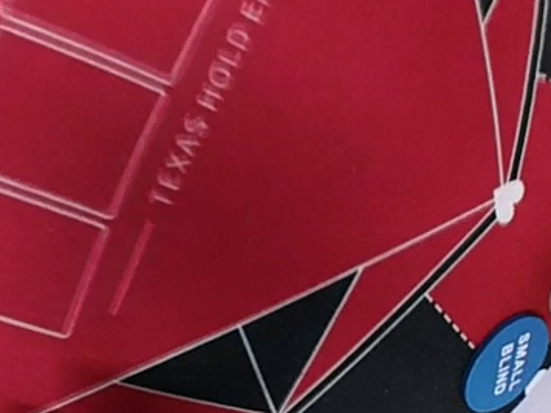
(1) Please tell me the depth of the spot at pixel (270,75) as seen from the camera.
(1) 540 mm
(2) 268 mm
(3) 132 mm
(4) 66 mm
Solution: (3) 132 mm
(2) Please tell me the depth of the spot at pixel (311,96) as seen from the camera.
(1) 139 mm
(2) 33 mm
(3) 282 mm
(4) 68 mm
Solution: (1) 139 mm
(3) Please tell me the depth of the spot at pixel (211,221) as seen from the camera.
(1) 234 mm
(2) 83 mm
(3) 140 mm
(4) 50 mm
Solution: (3) 140 mm
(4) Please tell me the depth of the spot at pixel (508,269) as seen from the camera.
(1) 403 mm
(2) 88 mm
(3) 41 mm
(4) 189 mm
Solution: (4) 189 mm
